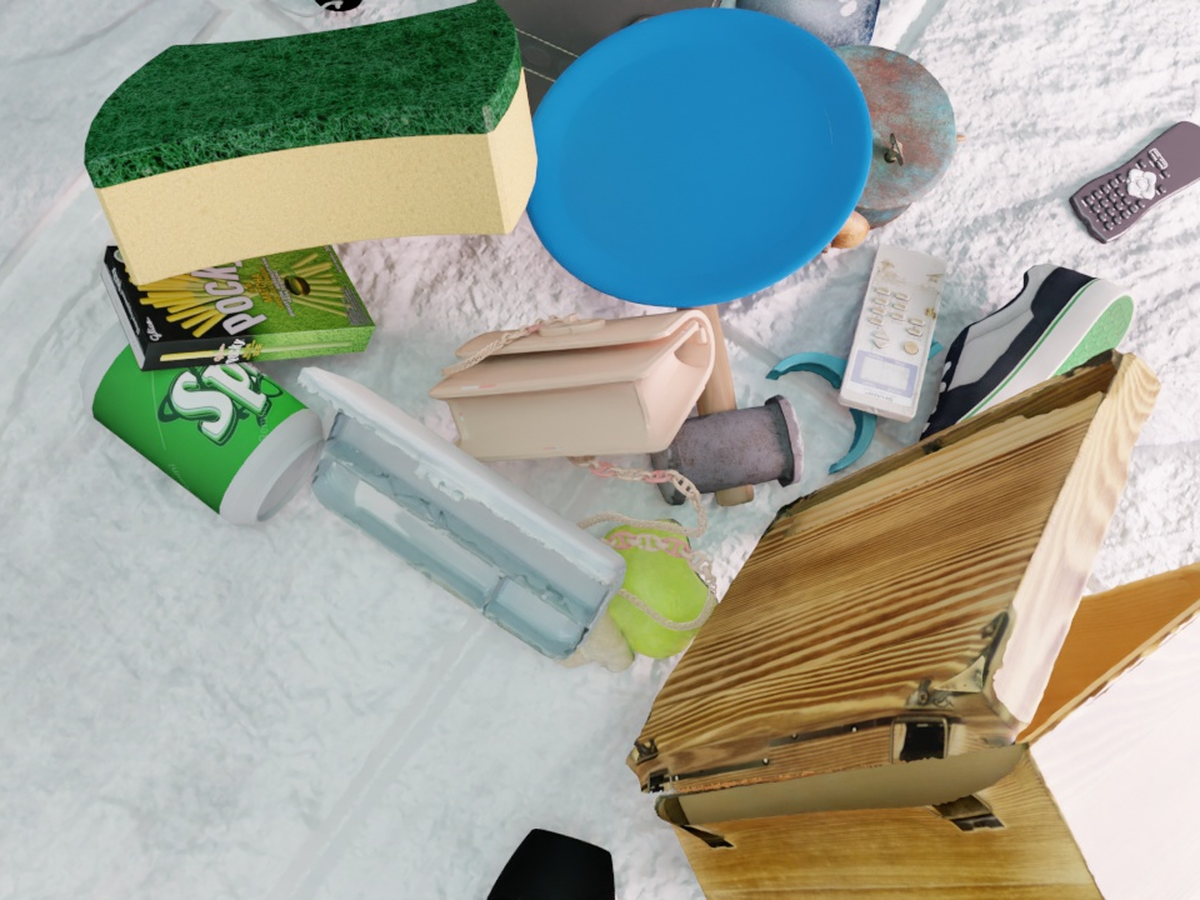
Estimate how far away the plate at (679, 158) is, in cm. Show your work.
Opposite edges: (535, 148), (872, 148)
Physical size across the line of sight ≈ 21.8 cm
Size in pixels = 872 - 535 = 337 px
Focal length ≈ 1150 px
Depth = focal length * physical size / size in pixels = 1150 * 21.8 / 337 = 74.4 cm
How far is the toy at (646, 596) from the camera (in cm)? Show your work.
Opposite edges: (682, 526), (564, 663)
Physical size across the line of sight ≈ 11.8 cm
Size in pixels = sqrt((682 - 564)^2 + (663 - 526)^2) = 181 px
Depth = focal length * physical size / size in pixels = 1150 * 11.8 / 181 = 75.0 cm
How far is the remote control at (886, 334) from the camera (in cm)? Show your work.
Opposite edges: (916, 251), (874, 414)
Physical size across the line of sight ≈ 11.6 cm
Size in pixels = sqrt((916 - 874)^2 + (414 - 251)^2) = 168 px
Depth = focal length * physical size / size in pixels = 1150 * 11.6 / 168 = 79.4 cm
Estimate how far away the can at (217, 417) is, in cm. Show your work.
Opposite edges: (103, 338), (299, 488)
Physical size across the line of sight ≈ 15.7 cm
Size in pixels = sqrt((299 - 103)^2 + (488 - 338)^2) = 247 px
Depth = focal length * physical size / size in pixels = 1150 * 15.7 / 247 = 73.1 cm
